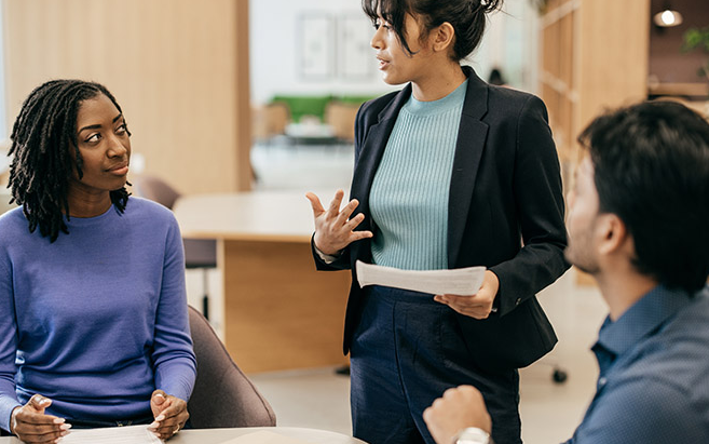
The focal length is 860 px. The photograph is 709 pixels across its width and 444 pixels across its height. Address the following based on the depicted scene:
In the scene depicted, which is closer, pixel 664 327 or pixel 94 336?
pixel 664 327

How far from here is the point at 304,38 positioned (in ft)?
57.5

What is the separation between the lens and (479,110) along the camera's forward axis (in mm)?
1750

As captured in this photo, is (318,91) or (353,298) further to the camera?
(318,91)

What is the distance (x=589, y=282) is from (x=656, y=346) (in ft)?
17.1

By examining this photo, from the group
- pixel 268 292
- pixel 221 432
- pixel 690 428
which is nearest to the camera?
pixel 690 428

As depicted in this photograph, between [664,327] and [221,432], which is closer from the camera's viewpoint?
[664,327]

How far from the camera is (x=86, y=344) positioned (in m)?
1.79

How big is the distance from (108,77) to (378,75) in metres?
11.4

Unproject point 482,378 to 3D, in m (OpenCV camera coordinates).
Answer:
(0.26, 0.32, 1.76)

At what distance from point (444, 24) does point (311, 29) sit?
1614 centimetres

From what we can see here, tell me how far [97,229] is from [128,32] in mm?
5123

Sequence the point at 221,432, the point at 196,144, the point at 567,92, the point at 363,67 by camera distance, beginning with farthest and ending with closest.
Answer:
the point at 363,67
the point at 567,92
the point at 196,144
the point at 221,432

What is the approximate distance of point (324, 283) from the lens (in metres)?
4.33

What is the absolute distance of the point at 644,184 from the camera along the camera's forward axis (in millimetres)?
1095

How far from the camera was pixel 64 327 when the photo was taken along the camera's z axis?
176 cm

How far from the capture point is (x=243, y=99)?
673 centimetres

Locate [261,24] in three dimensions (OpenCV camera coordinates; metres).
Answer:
(-1.91, -4.06, 17.62)

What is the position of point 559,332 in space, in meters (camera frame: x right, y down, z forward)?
(1.15, 0.62, 4.90)

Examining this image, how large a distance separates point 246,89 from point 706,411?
6029 mm

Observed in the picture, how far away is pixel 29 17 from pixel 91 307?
558 centimetres

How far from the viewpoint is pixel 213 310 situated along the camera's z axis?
536 cm

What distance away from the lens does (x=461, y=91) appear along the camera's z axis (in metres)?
1.81
